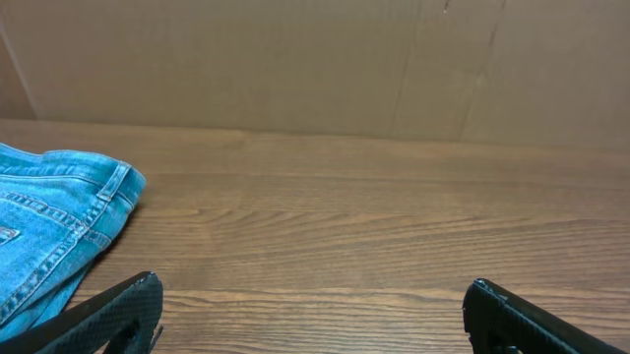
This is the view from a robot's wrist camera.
- left or right from the gripper to the jeans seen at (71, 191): left
- axial distance tip to the jeans: 19.9 centimeters
